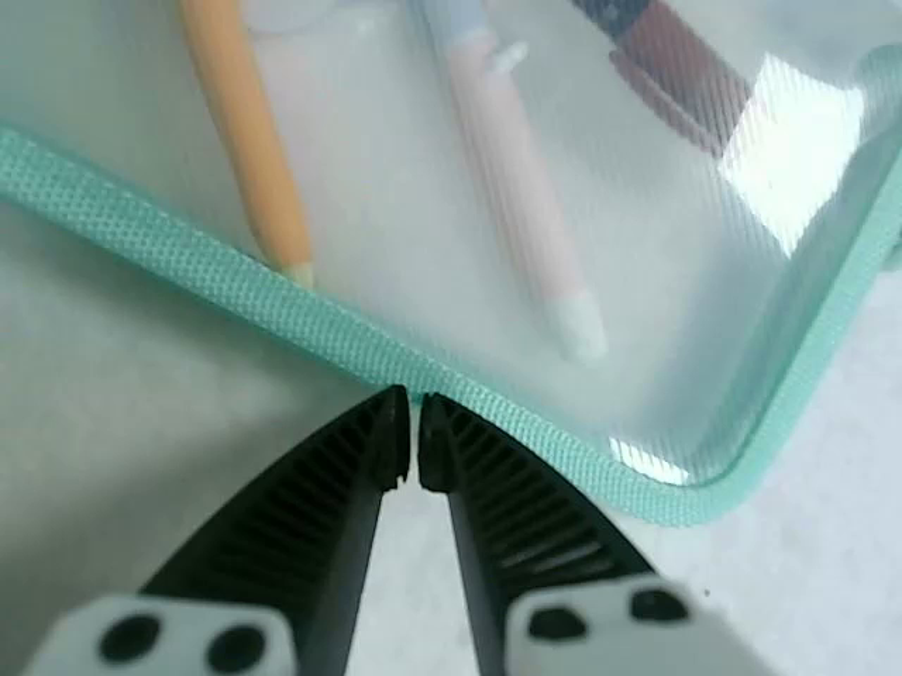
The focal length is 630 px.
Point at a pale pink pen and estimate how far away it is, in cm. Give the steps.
Pixel: (515, 183)
Edges: (484, 189), (545, 167)
Span in pixels = sqrt((545 - 484)^2 + (189 - 167)^2) = 65 px
Actual span ≈ 1.7 cm
Distance = focal length * actual span / span in pixels = 630 * 1.7 / 65 = 16.5 cm
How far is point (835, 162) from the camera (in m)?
0.18
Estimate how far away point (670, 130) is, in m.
0.16
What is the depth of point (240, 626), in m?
0.07
